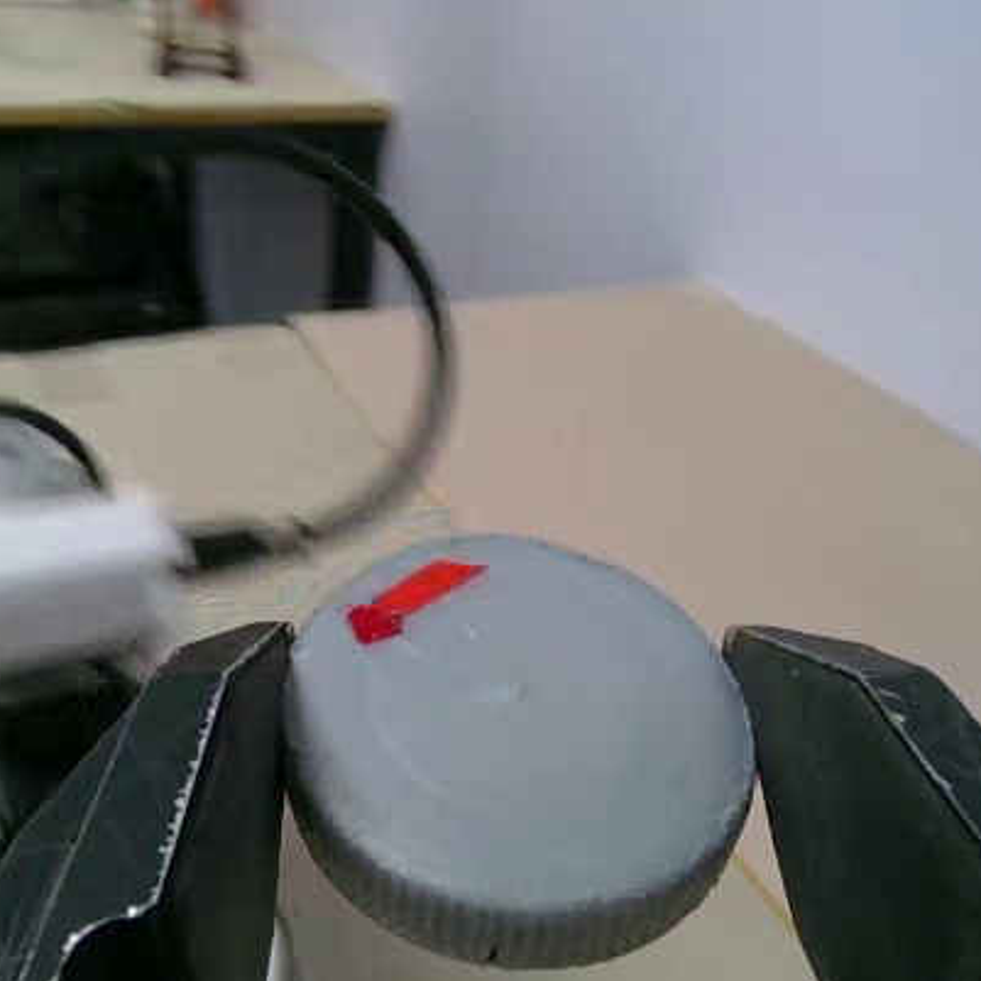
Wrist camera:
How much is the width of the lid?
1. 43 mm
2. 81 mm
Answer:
1. 43 mm
